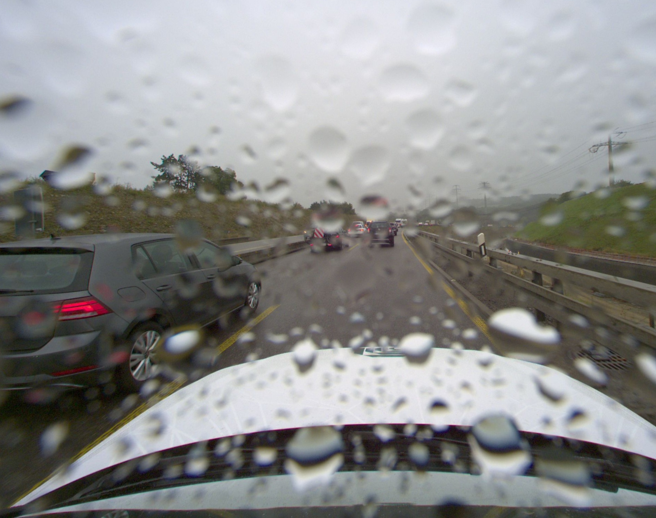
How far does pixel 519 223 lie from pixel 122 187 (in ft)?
146

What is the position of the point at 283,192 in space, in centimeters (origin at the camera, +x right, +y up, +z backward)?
(-211, 329, -1694)

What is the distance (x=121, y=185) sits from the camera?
37670mm

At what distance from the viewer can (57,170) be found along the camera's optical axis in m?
32.7

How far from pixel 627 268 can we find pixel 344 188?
6663cm

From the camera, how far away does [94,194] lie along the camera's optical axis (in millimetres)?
32809

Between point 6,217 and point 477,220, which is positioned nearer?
point 477,220

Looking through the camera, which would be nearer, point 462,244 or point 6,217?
point 462,244

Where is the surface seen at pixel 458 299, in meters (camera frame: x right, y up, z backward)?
(2.63, -0.80, -6.49)

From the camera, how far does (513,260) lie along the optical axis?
5123mm

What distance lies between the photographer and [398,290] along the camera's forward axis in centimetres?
751

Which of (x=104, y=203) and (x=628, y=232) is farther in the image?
(x=628, y=232)

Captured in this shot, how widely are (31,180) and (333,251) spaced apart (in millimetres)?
27130

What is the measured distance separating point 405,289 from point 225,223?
41358 millimetres

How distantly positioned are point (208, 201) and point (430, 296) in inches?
1972

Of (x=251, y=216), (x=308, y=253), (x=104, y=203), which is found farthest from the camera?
(x=251, y=216)

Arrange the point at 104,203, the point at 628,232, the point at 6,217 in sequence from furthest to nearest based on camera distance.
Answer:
the point at 628,232, the point at 104,203, the point at 6,217

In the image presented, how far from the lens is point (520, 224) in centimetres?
557

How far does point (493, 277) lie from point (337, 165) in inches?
486

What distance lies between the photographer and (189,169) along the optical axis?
74675 mm

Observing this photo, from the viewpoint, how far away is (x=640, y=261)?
51109 millimetres

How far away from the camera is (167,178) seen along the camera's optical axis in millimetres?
73374

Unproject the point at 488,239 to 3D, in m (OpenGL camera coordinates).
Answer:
(3.22, 0.37, -6.28)
